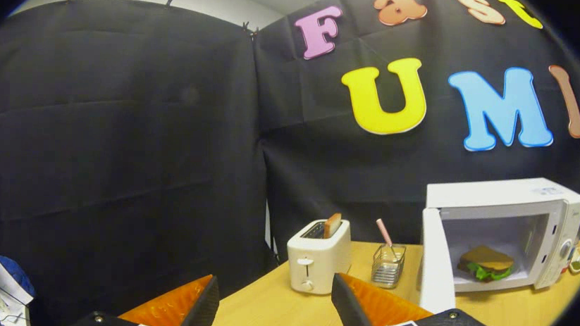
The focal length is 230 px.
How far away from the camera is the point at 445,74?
61.4cm

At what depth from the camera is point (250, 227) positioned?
97.0cm

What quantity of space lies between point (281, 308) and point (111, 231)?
1.936 feet

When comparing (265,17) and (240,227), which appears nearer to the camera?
(240,227)

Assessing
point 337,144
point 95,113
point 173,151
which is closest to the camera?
point 95,113

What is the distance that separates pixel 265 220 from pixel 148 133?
0.674 m

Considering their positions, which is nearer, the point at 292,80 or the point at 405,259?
the point at 405,259

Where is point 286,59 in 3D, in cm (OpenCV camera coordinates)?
(-0.9, -59.7, 104.9)

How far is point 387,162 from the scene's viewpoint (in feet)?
2.534

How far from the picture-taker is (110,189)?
57.4 cm

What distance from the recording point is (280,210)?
1.053 m

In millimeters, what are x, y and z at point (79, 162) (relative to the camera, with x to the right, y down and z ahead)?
(-653, -30, 498)

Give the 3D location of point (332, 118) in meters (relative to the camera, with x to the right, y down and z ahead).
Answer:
(0.171, -0.207, 0.908)

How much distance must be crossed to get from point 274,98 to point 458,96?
2.627 ft

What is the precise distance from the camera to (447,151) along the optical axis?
0.639 metres

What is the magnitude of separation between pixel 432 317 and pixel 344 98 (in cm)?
90.8

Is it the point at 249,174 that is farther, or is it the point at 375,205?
the point at 249,174

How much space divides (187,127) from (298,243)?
63.9cm

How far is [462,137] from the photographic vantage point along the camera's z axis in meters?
0.600

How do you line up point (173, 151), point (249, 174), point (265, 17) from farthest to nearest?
point (265, 17) → point (249, 174) → point (173, 151)

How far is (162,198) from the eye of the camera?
70.6 cm

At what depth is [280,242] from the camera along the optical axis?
42.02 inches

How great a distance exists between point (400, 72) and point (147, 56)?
96.1 centimetres
